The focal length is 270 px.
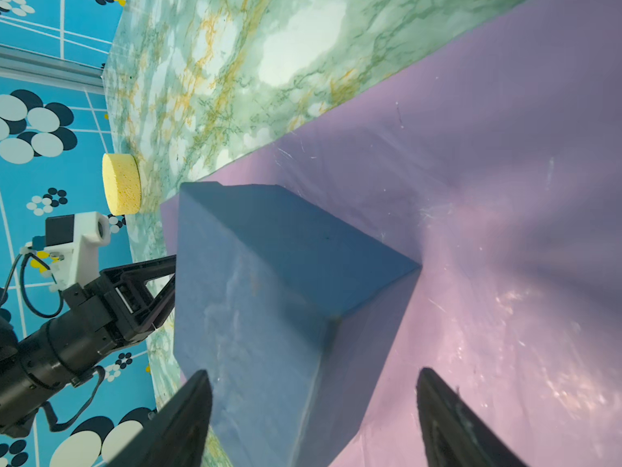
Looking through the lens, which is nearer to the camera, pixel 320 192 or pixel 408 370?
pixel 408 370

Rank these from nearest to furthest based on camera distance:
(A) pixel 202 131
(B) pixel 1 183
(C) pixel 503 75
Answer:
1. (C) pixel 503 75
2. (A) pixel 202 131
3. (B) pixel 1 183

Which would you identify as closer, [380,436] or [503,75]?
[503,75]

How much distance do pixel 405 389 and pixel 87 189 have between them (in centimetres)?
72.2

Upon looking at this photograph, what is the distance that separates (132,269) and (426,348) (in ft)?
0.912

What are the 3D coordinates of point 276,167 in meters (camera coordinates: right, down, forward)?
(-0.026, -0.049, 0.215)

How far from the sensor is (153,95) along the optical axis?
376mm

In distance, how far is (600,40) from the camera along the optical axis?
0.090 metres

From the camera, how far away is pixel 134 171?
46.3cm

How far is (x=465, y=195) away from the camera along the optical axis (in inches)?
4.91

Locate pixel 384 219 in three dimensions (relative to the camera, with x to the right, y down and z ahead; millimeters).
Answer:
(42, -8, 154)

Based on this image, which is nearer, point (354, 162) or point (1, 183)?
point (354, 162)

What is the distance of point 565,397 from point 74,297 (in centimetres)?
35.3

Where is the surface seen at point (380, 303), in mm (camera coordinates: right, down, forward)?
(31, 28, 118)

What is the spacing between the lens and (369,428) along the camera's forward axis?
0.182 metres

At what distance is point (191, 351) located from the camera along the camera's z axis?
0.180 m

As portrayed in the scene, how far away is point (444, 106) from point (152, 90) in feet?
1.312

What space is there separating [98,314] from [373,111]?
0.942 feet

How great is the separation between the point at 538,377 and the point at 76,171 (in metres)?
0.787

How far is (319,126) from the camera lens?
17.9 centimetres

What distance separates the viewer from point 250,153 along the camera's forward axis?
0.773ft

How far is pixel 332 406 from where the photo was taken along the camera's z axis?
0.401 feet

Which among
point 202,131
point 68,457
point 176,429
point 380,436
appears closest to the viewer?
point 176,429
